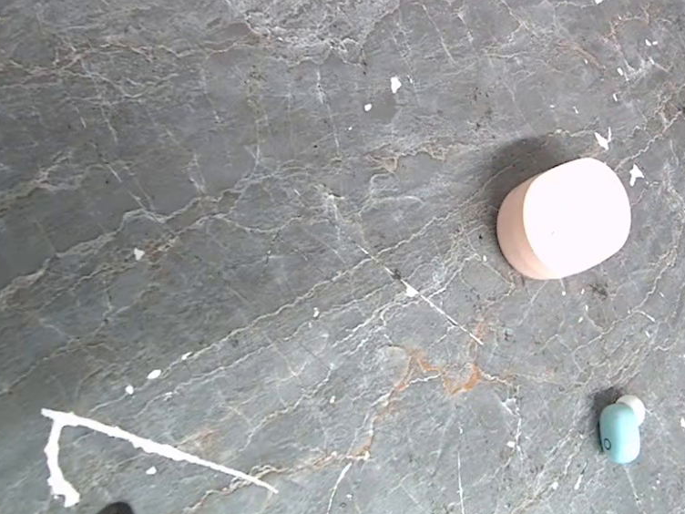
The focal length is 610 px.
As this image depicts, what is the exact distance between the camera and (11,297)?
192mm

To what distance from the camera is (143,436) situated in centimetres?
19.7

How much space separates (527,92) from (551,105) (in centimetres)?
1.4

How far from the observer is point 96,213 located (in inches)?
7.93

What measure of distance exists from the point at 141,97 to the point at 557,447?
0.20 m

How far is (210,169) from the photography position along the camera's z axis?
21.5 centimetres

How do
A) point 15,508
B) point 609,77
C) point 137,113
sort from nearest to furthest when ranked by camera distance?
point 15,508
point 137,113
point 609,77

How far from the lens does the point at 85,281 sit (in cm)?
19.8

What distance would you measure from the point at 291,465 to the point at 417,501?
0.156ft

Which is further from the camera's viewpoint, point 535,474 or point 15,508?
point 535,474

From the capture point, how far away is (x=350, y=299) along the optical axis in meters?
0.22

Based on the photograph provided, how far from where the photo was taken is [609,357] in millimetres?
261

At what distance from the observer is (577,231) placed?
231 millimetres

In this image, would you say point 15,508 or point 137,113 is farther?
point 137,113

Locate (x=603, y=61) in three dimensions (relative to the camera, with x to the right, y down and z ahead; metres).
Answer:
(0.134, -0.094, 0.288)

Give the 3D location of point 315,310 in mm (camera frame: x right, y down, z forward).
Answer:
(-7, 16, 219)

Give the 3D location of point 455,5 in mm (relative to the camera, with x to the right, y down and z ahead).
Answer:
(51, -106, 260)

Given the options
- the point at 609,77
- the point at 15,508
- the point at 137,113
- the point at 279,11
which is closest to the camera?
the point at 15,508

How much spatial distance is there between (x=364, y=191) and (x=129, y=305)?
0.283 ft

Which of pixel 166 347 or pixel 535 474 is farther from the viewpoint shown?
pixel 535 474

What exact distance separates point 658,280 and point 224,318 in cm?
20.2

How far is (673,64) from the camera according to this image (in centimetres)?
30.8

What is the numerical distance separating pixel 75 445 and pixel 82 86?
3.96 inches
